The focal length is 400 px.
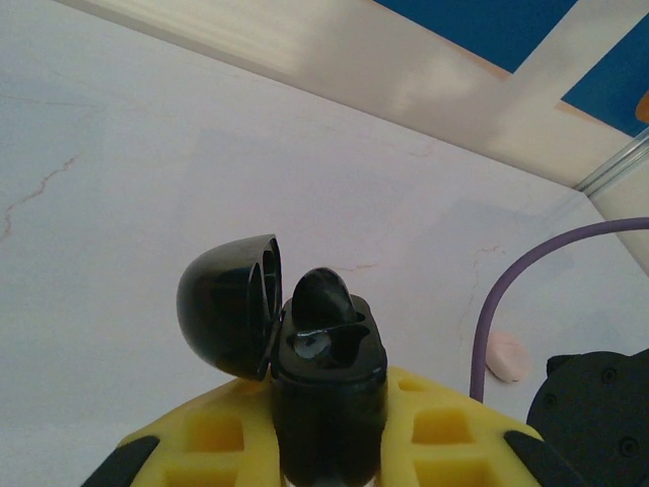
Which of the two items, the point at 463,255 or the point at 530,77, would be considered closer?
the point at 463,255

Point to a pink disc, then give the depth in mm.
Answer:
(507,358), 366 mm

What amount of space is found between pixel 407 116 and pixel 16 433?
60.8cm

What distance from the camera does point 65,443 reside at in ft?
0.648

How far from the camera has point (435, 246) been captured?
1.506ft

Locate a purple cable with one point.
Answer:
(487, 325)

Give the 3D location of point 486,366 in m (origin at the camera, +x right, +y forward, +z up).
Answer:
(0.152, 0.375, -0.117)

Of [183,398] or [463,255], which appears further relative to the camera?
[463,255]

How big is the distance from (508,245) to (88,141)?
0.503 metres

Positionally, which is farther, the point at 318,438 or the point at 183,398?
the point at 183,398

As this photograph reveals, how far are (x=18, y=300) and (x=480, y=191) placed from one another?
1.872ft

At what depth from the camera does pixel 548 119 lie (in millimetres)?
706

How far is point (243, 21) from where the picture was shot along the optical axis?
1.580 feet

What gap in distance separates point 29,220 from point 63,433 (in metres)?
0.139

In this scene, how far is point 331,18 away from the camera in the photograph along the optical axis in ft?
1.640

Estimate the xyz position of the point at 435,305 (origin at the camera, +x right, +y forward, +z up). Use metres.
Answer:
(0.109, 0.395, -0.062)

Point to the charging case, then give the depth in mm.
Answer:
(328, 391), 60 mm

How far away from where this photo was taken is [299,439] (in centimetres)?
6.3

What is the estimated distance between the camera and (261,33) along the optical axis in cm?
49.7

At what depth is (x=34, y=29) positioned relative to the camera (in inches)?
14.49
